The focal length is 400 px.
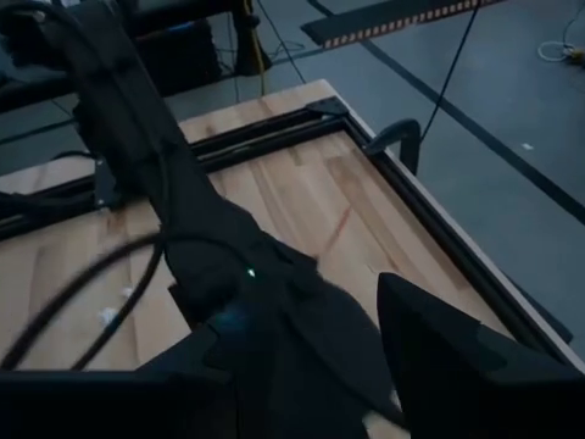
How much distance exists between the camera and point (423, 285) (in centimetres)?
46.9

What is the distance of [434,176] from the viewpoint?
5.952 ft

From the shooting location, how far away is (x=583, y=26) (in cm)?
260.1

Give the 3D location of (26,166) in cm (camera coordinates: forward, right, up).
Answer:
(230.2, -158.1, 31.4)

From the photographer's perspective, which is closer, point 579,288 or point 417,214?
point 417,214

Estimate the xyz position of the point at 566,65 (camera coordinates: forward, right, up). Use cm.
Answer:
(233.2, 161.0, 90.7)

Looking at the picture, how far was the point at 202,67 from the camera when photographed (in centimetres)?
255.8

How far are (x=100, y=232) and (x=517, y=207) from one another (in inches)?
62.89

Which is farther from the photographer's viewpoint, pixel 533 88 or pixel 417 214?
pixel 533 88

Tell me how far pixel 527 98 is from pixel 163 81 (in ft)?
6.940

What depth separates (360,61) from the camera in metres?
2.691

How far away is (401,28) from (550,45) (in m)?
0.970

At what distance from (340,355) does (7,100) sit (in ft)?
3.287

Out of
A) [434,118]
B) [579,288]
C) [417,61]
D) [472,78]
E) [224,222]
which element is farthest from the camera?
[417,61]

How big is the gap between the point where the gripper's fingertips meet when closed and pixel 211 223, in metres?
0.148

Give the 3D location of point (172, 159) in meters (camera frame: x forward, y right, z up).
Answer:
(0.243, -0.074, 0.037)

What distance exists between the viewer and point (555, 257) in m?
1.446

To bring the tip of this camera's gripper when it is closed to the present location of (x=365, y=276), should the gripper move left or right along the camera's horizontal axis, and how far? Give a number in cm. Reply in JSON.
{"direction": "right", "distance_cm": 8.0}

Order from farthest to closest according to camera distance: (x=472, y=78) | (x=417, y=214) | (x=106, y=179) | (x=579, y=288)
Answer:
(x=472, y=78) → (x=579, y=288) → (x=106, y=179) → (x=417, y=214)

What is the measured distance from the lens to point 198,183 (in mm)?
246

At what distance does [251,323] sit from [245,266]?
0.551 ft

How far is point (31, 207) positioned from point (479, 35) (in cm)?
297.4

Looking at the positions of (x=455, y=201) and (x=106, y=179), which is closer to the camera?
(x=106, y=179)

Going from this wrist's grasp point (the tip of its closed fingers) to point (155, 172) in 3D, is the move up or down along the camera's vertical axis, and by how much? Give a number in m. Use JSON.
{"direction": "up", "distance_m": 0.048}

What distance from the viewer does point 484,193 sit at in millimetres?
1705

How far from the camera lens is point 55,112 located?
2.730 metres

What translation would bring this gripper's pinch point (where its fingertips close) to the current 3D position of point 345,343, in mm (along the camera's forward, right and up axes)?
(60, 14, -34)
